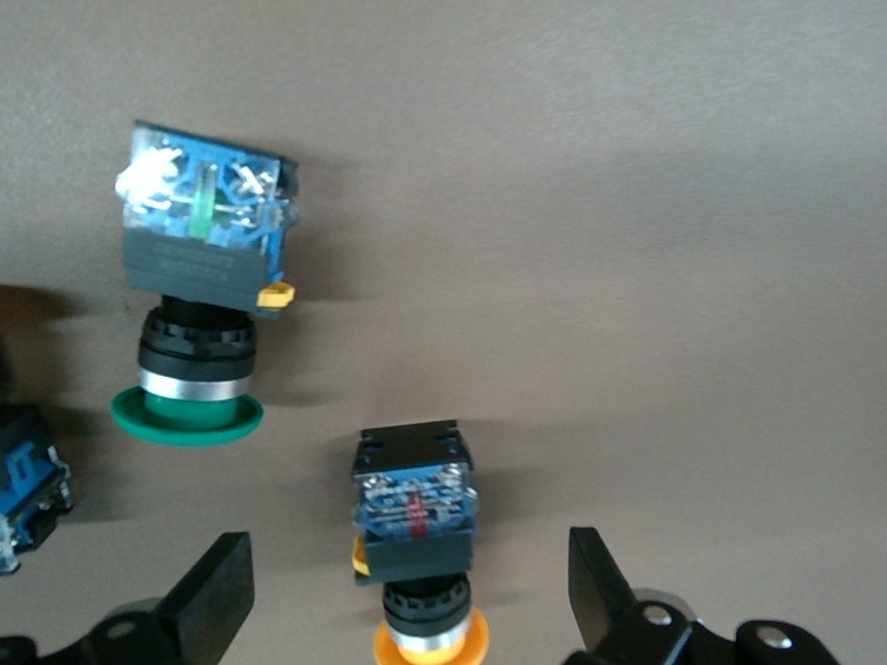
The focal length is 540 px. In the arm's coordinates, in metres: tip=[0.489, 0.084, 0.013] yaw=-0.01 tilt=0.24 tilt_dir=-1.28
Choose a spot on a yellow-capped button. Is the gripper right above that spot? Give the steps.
Yellow-capped button: at (417, 532)
Where the gripper would land: (414, 541)
Gap right in the picture ≈ 0.001 m
Gap up in the picture ≈ 0.006 m
Picture right, in the arm's axes = (cos(yaw), sin(yaw)) = (cos(-0.01), sin(-0.01)) = (1.000, -0.010)
Picture up, in the arm's axes = (-sin(yaw), cos(yaw)) = (0.010, 1.000)
Move = gap right × picture right + gap up × picture up = 0.001 × (1.000, -0.010) + 0.006 × (0.010, 1.000) = (0.001, 0.006) m
Target = tip + move = (0.489, 0.084) + (0.001, 0.006) = (0.490, 0.090) m
Length of the move = √(0.001² + 0.006²) = 0.006 m
Lined up (within 0.02 m)? 0.006 < 0.02, so yes
